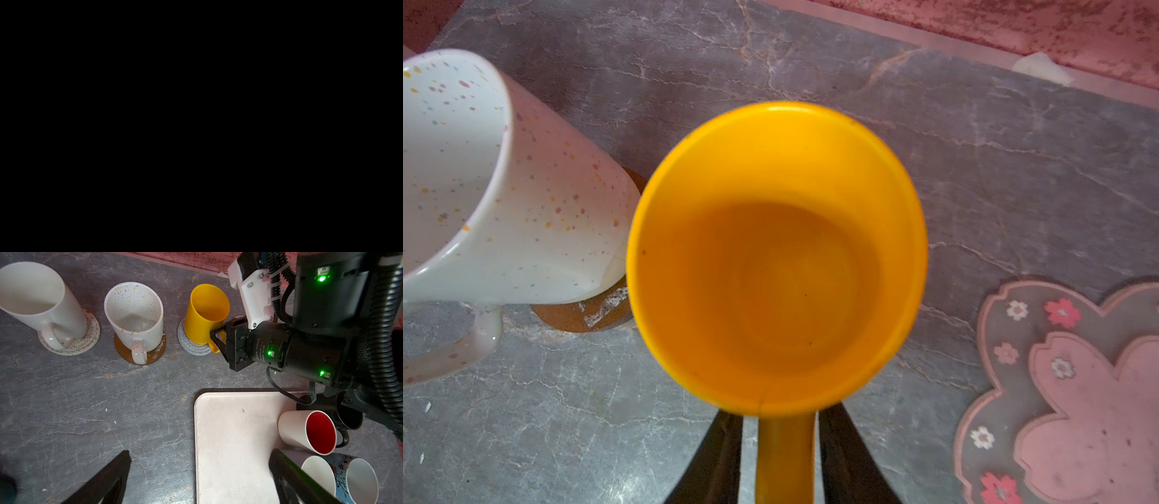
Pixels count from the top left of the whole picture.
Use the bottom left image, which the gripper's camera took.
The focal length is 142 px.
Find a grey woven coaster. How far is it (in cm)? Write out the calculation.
Location: (189, 346)
Edges: (177, 325), (203, 355)
Size in pixels = √((203 - 177)² + (355 - 325)²) = 40 px
True size ≈ 9.4 cm
Depth = focal length · true size / size in pixels = 142 · 9.4 / 40 = 33.4 cm
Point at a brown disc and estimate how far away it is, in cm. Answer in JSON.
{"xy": [154, 354], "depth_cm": 31.9}
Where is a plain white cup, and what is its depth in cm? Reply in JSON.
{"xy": [33, 295], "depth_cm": 23.2}
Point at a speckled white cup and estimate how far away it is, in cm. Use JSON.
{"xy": [134, 313], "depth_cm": 30.2}
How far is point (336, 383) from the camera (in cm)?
13.8
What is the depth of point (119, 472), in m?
0.081
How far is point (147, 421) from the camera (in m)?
0.297
